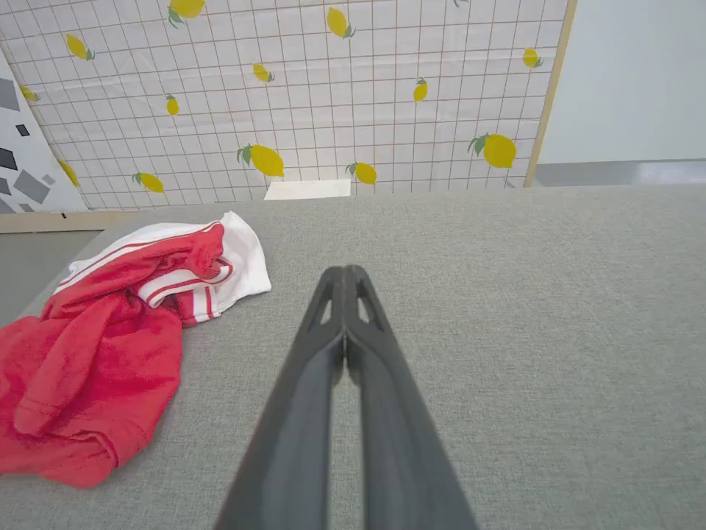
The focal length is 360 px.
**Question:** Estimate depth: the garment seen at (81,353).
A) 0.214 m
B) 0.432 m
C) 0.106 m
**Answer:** A

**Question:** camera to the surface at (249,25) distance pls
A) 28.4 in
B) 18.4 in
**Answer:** A

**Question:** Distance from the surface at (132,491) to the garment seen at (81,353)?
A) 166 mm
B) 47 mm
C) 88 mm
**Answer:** C

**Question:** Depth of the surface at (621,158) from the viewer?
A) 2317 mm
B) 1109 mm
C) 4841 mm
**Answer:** B

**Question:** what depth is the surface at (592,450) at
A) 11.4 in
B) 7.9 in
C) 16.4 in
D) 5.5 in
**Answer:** B

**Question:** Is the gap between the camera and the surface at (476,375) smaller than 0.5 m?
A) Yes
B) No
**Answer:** A

